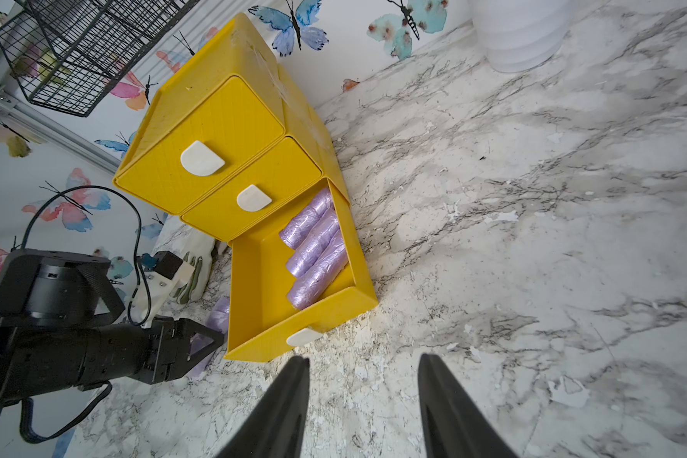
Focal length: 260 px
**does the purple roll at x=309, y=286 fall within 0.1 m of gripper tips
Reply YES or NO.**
NO

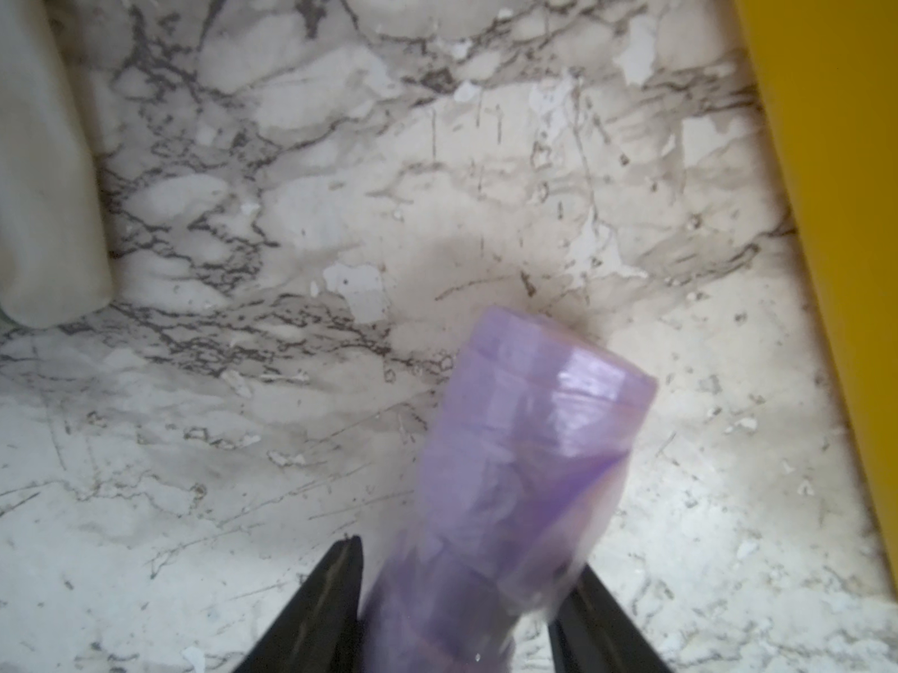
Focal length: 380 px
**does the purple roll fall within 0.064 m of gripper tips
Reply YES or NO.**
YES

